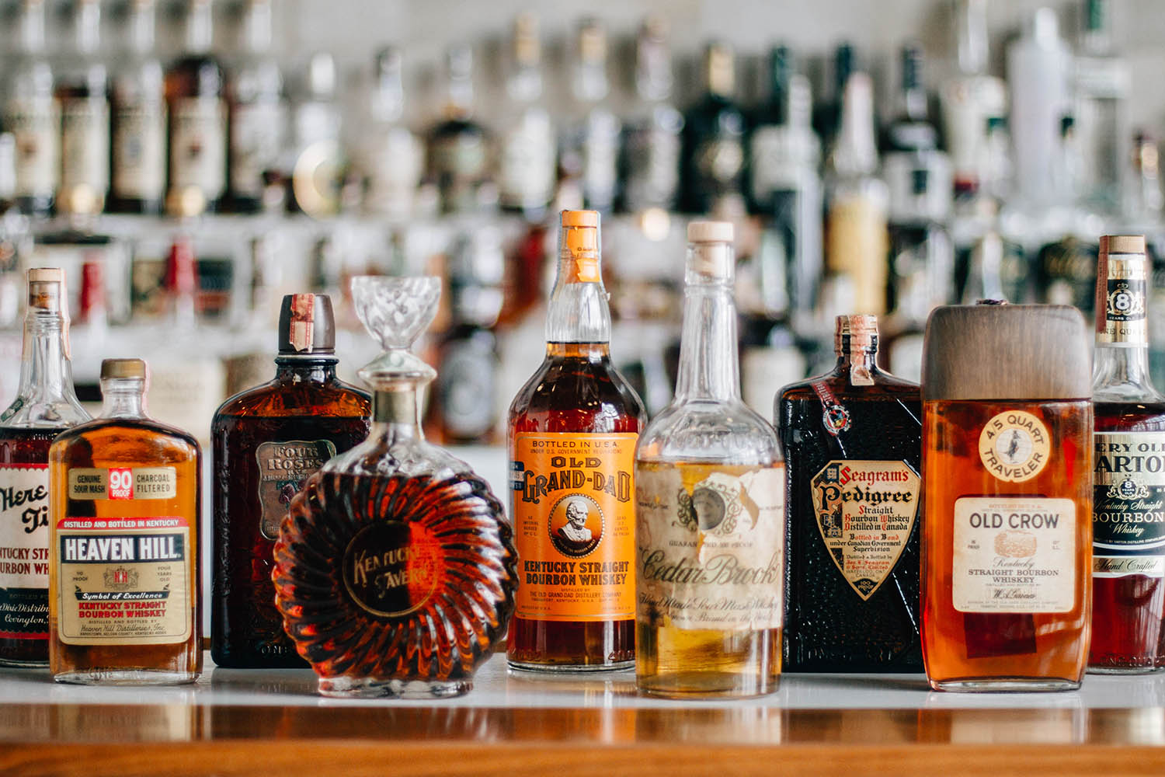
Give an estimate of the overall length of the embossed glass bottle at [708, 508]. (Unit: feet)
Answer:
1.0
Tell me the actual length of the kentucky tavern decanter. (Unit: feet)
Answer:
0.9
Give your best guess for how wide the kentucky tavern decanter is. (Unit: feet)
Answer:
0.5
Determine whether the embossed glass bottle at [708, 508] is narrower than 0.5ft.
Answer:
Yep.
